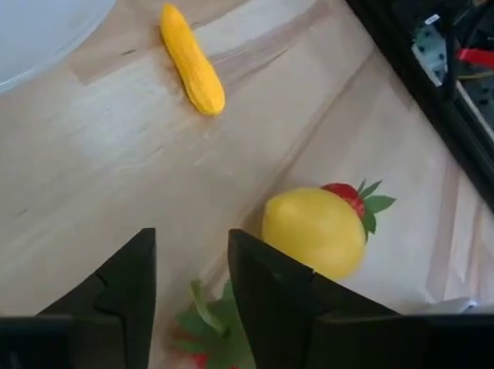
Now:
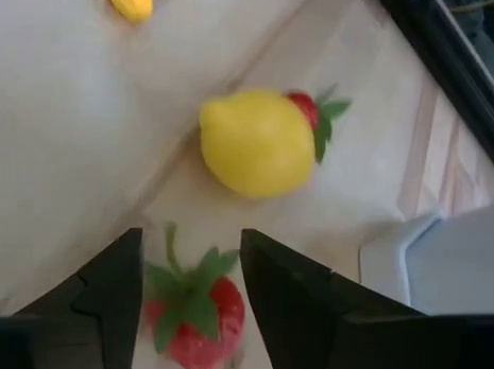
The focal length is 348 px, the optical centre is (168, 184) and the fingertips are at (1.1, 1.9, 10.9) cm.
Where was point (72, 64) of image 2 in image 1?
[158, 154]
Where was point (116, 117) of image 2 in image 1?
[192, 200]
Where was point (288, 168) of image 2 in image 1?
[342, 260]
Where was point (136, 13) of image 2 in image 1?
[212, 111]
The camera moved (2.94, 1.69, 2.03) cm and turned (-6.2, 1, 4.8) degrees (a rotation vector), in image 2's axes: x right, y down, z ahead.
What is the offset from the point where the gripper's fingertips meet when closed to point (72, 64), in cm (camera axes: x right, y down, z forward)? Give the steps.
Match in image 1: (158, 154)
Lens distortion: small
With the camera's turn undone = (158, 154) rotated by (6.2, -1, -4.8) degrees = (148, 117)
Shift in x = 148 − 72 = 76 px
Pixels from centre = 148 − 168 = -20 px
Depth = (focal length × move right − pixels from centre × move ahead) ÷ shift = (348 × 2.94 − (-20) × 2.03) ÷ 76 = (1023.12 − (-40.6)) ÷ 76 = 1063.72 ÷ 76 = 14.0 cm
Right of the camera = (x − centre x) × depth ÷ focal length = (72 − 168) × 14.0 ÷ 348 = -3.9 cm
Down from the camera = (y − centre y) × depth ÷ focal length = (64 − 184) × 14.0 ÷ 348 = -4.8 cm
From the fingertips = (right, down, depth) − fingertips = (-3.9, -4.8, 14.0) − (1.1, 1.9, 10.9) = (-5.0, -6.7, 3.1) cm
Between the fingers? no
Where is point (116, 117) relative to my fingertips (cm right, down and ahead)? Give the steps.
Match in image 1: (192, 200)
Lens distortion: small
With the camera's turn undone = (192, 200) rotated by (6.2, -1, -4.8) degrees = (186, 161)
Shift in x = 186 − 116 = 70 px
Pixels from centre = 186 − 168 = 18 px
Depth = (focal length × move right − pixels from centre × move ahead) ÷ shift = (348 × 2.94 − 18 × 2.03) ÷ 70 = (1023.12 − 36.54) ÷ 70 = 986.58 ÷ 70 = 14.1 cm
Right of the camera = (x − centre x) × depth ÷ focal length = (116 − 168) × 14.1 ÷ 348 = -2.1 cm
Down from the camera = (y − centre y) × depth ÷ focal length = (117 − 184) × 14.1 ÷ 348 = -2.7 cm
From the fingertips = (right, down, depth) − fingertips = (-2.1, -2.7, 14.1) − (1.1, 1.9, 10.9) = (-3.2, -4.6, 3.2) cm
Between the fingers? no
